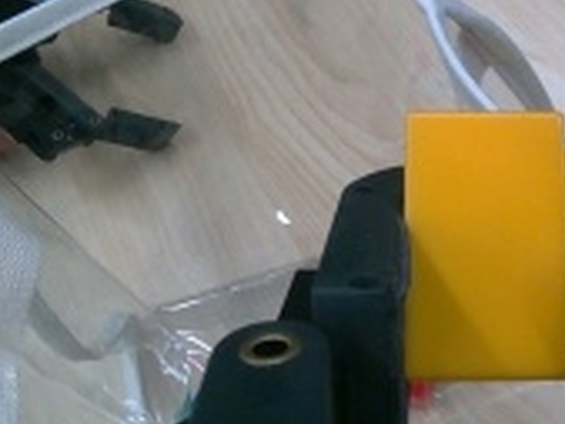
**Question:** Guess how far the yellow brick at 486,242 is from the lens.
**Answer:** About 8.9 centimeters

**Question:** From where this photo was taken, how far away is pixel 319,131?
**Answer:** About 42.4 centimeters

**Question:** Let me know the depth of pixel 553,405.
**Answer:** About 32.7 centimeters

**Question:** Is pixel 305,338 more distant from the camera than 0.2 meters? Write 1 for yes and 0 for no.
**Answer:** 0

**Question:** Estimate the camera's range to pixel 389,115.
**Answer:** About 41.7 centimeters

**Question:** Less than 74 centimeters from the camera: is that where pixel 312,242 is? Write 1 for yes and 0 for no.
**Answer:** 1

